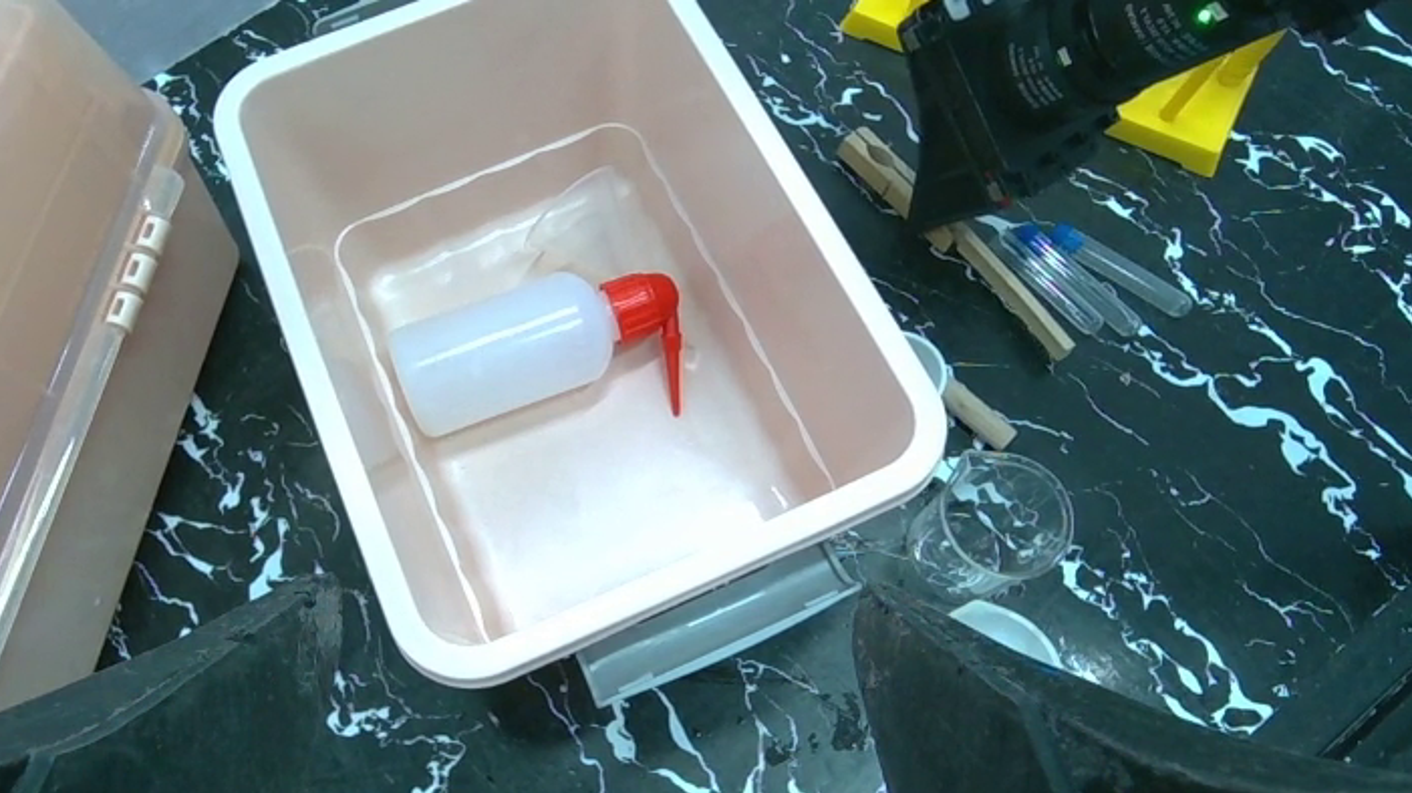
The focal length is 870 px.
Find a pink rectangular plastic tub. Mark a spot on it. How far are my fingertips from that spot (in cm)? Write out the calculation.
Where the fingertips would meet: pixel (592, 595), depth ≈ 14.9 cm
Pink rectangular plastic tub: pixel (417, 129), depth ≈ 43.3 cm
Ahead = object depth - fingertip depth = 43.3 - 14.9 = 28.4 cm
Right of the fingertips ≈ -9.2 cm
Down from the fingertips ≈ -19.8 cm
Total distance = √(ahead² + right² + down²) = √(28.4² + (-9.2)² + (-19.8)²) = 35.8 cm
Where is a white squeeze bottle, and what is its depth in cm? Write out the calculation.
Pixel: (512, 351)
Edge pixels: (391, 363), (682, 338)
Apparent span = √((682 - 391)² + (363 - 338)²) = 292 px
Physical span ≈ 15.0 cm
Distance from the camera = focal length × physical span / apparent span = 870 × 15.0 / 292 = 44.7 cm
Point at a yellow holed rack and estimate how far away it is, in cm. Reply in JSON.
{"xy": [1177, 119], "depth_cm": 49.8}
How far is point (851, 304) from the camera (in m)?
0.330
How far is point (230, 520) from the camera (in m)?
0.468
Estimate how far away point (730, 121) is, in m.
0.365
